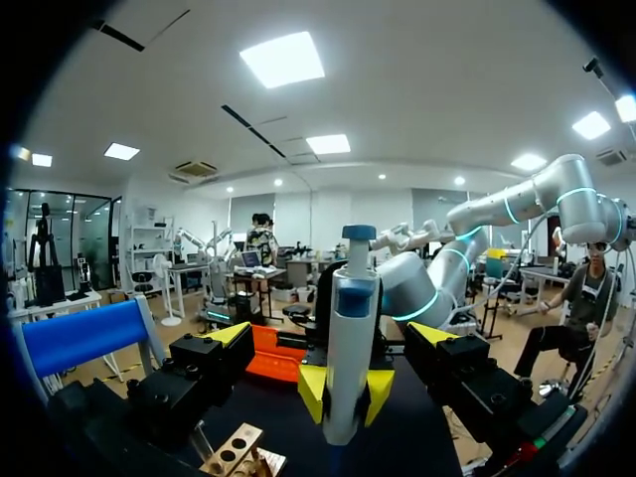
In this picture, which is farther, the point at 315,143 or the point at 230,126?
the point at 315,143

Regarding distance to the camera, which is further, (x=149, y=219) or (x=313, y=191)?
(x=313, y=191)

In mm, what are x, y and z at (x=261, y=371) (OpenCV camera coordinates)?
(-177, 328, 478)

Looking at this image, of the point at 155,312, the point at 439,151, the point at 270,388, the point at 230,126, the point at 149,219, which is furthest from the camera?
the point at 149,219

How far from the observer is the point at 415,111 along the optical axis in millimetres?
1938

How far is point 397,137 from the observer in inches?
105.40

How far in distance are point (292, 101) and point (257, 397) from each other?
8.032ft

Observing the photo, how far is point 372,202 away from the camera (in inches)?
203.46

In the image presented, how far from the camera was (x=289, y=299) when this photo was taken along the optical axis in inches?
147.19

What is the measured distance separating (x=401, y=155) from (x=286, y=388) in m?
3.750

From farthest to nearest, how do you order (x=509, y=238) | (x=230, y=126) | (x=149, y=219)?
1. (x=509, y=238)
2. (x=149, y=219)
3. (x=230, y=126)

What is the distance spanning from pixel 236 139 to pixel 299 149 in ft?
3.502

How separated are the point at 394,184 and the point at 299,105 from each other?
348.8 centimetres

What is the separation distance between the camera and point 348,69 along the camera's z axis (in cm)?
135.0

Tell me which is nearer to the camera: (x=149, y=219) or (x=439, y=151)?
(x=439, y=151)

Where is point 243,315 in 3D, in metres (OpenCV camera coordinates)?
(-1.112, 0.885, 2.547)

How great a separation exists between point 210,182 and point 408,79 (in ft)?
14.455

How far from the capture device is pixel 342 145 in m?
2.985

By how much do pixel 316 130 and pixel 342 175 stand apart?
1836mm

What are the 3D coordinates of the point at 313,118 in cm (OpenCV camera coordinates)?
(-17.7, -160.6, 224.5)

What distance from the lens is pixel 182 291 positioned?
3886mm

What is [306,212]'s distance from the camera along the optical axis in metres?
5.386

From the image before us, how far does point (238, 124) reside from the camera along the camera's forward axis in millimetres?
2186
